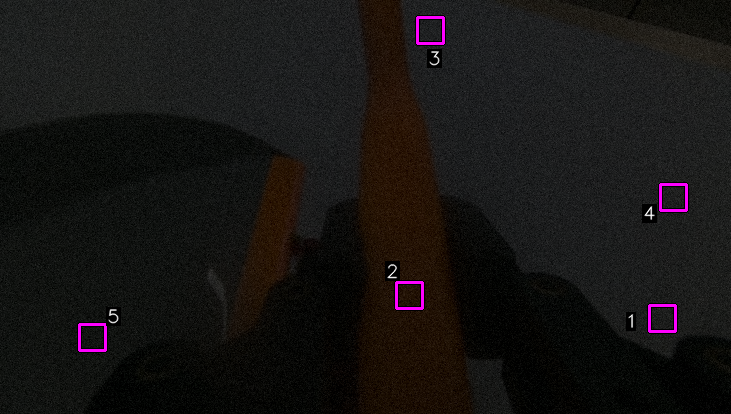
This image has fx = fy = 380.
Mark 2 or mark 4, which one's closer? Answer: Mark 2
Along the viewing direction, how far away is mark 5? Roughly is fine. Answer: Approx. 14 cm
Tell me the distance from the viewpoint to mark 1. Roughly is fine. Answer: Approx. 15 cm
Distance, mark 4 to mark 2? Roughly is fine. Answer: Approx. 18 cm
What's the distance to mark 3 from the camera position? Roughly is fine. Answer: Approx. 29 cm
